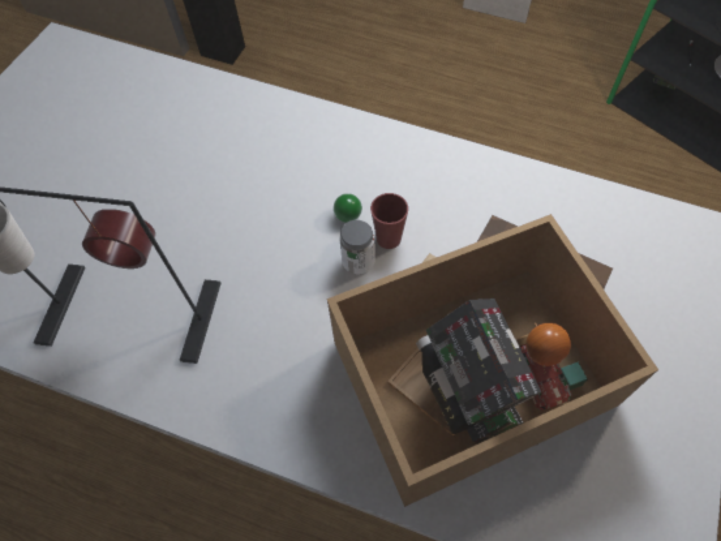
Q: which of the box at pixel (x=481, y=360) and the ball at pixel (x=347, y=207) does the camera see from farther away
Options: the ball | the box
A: the ball
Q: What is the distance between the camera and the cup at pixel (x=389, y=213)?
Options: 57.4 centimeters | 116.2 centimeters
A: 116.2 centimeters
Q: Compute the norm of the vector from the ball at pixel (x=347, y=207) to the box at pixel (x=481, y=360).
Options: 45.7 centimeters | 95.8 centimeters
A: 45.7 centimeters
